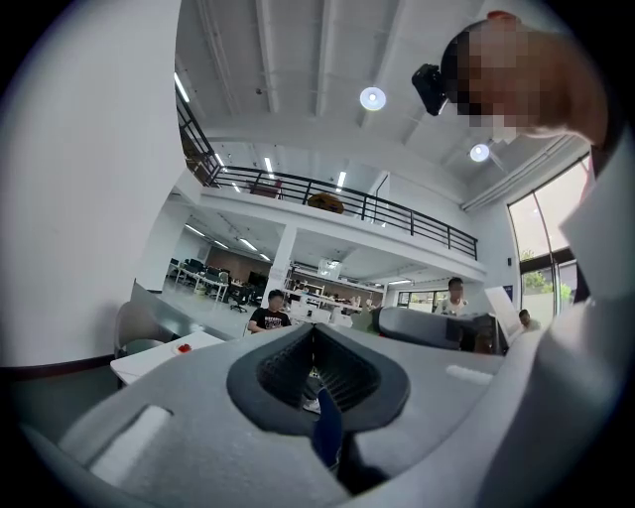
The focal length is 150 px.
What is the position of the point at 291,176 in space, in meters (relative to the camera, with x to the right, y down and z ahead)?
(-0.589, -1.837, 3.362)

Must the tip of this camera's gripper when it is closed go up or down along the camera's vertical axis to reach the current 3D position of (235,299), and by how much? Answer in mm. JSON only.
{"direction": "down", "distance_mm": 1800}

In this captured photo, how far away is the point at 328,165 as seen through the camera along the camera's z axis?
5017mm

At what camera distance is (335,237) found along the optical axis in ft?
9.48

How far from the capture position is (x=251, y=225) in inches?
162.10

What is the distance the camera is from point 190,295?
424.2 centimetres

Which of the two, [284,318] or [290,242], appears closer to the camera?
[284,318]

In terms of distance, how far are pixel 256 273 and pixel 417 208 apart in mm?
6213

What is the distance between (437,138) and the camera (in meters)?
3.08

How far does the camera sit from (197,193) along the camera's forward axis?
278.4cm

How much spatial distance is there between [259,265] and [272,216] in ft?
12.24

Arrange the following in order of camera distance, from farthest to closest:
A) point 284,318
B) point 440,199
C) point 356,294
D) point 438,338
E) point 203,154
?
point 356,294 → point 440,199 → point 203,154 → point 284,318 → point 438,338

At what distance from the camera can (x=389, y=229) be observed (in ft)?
9.59

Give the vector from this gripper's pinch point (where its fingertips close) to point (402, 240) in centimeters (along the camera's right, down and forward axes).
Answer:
(181.9, -29.7, 278.8)

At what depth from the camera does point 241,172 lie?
3.56 m

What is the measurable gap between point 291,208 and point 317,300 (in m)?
1.84

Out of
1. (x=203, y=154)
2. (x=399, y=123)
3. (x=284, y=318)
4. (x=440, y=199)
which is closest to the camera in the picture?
(x=284, y=318)

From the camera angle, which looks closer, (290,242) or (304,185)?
(290,242)

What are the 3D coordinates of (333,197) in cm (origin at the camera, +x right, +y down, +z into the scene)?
(43.0, -128.4, 340.7)

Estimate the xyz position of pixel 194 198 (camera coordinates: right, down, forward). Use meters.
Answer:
(-2.718, -1.202, 2.737)

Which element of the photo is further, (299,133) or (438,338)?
(299,133)

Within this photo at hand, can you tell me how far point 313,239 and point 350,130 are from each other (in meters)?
3.63

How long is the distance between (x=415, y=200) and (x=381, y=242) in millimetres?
2213

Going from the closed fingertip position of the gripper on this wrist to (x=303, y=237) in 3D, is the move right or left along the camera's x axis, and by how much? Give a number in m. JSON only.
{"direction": "left", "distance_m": 0.350}

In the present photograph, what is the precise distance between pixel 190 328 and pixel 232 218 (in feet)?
9.78

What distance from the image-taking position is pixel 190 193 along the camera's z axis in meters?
2.59

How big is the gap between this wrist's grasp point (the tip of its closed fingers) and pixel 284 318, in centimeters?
193.3
